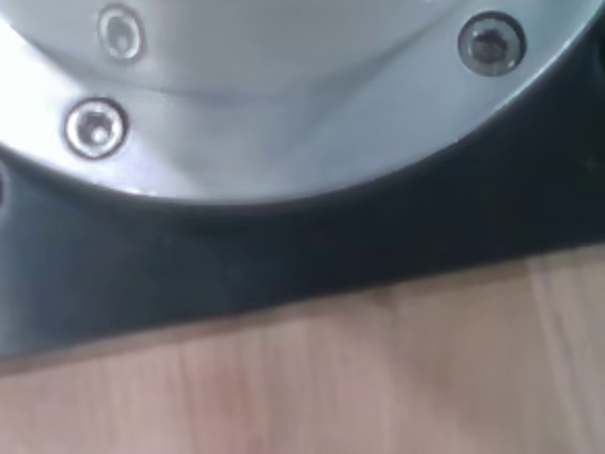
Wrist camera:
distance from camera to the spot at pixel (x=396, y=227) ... 7 inches
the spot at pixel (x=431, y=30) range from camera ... 7 inches
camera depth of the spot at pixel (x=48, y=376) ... 7 inches
